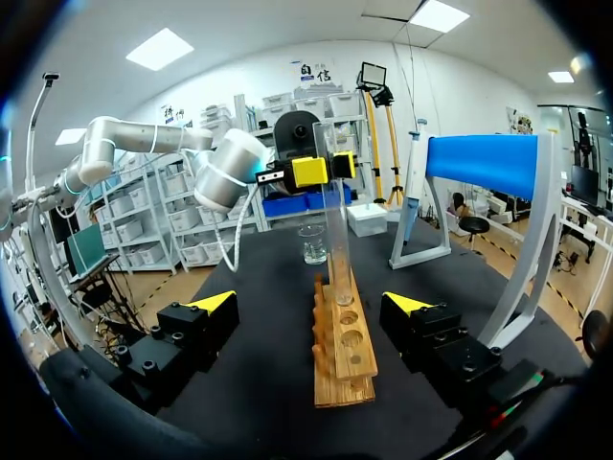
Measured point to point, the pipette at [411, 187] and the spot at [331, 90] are 2.310 m apart.
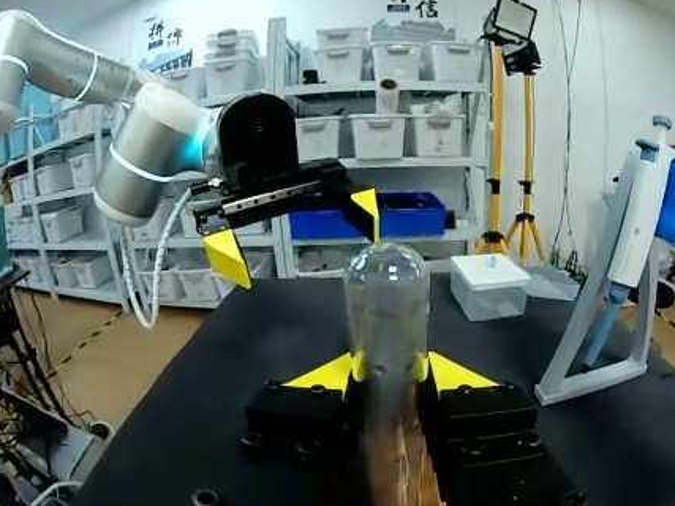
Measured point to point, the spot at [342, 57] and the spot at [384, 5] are 0.740 m apart.
